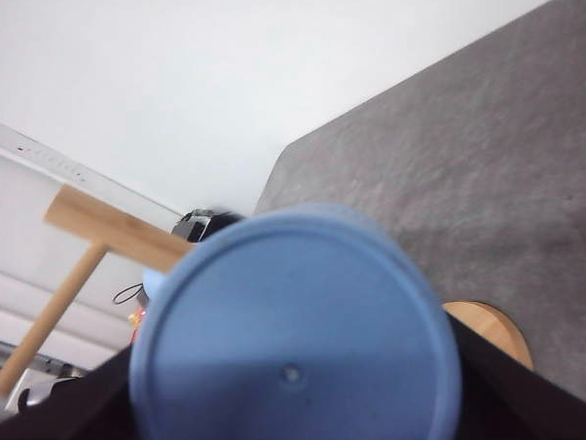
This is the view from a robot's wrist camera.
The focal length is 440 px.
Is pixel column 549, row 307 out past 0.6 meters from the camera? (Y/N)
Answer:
N
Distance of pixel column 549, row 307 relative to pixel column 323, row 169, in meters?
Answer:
0.564 meters
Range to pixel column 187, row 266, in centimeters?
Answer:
7.6 centimeters
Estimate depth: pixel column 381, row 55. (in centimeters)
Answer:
71.7 centimeters
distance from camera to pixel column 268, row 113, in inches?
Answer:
38.8 inches
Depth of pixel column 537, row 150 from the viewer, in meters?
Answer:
0.426 meters
